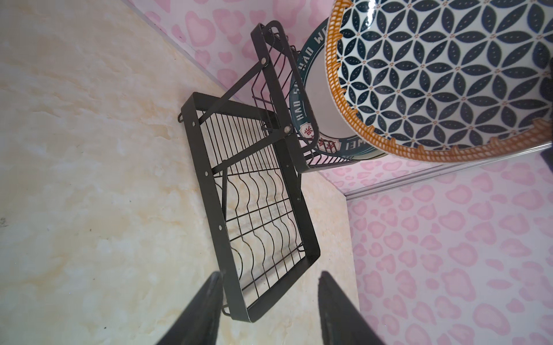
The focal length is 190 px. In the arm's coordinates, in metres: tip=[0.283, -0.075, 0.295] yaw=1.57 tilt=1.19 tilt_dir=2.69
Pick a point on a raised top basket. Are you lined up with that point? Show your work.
Raised top basket: pixel (274, 75)
Where the gripper would land if lowered vertically: (117, 287)
Offset right in the image ≈ 0.044 m
Offset up in the image ≈ 0.227 m
Image right, in the arm's axes = (cos(yaw), sin(yaw)) = (cos(1.57), sin(1.57)) = (0.001, 1.000)
Image up, in the arm's axes = (-sin(yaw), cos(yaw)) = (-1.000, 0.001)
Move = offset right * image right + offset up * image up = 0.044 * (0.001, 1.000) + 0.227 * (-1.000, 0.001) = (-0.227, 0.044) m
Target = tip + move = (0.283, -0.075) + (-0.227, 0.044) = (0.056, -0.031) m
Length of the move = sqrt((-0.227)^2 + 0.044^2) = 0.231 m
Lined up (within 0.02 m)? 0.231 >= 0.02, so no
